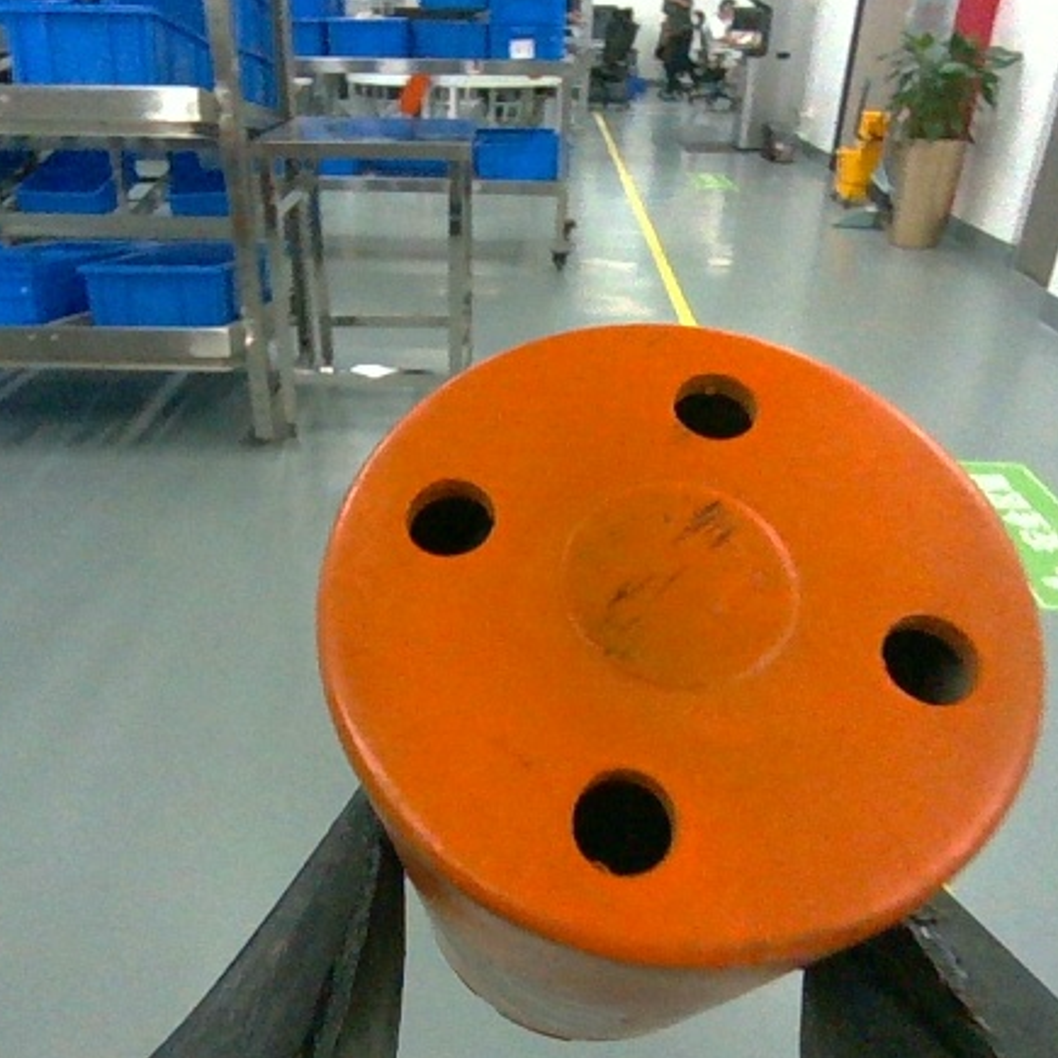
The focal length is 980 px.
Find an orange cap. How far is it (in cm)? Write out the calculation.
Pixel: (677, 670)
Edges: (319, 648), (1039, 648)
Size in pixels = 1039 − 319 = 720 px
True size ≈ 4.7 cm
Distance = focal length × true size / size in pixels = 980 × 4.7 / 720 = 6.4 cm
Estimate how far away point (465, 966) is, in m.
0.089
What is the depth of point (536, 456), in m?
0.067
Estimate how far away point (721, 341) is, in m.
0.072
